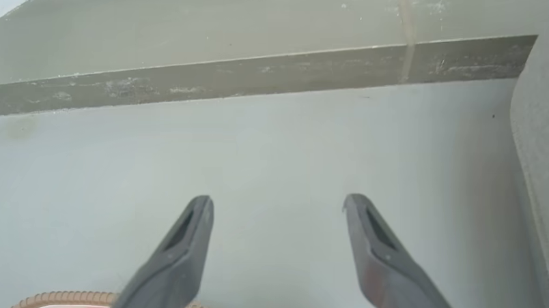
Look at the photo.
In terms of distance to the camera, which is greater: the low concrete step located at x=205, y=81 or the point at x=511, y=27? low concrete step located at x=205, y=81
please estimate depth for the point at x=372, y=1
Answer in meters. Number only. 0.486
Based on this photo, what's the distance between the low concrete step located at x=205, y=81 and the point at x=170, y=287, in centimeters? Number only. 46.6
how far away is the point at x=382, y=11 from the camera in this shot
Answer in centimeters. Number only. 47.1
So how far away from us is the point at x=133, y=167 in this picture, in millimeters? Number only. 502
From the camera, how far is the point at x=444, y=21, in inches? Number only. 17.3
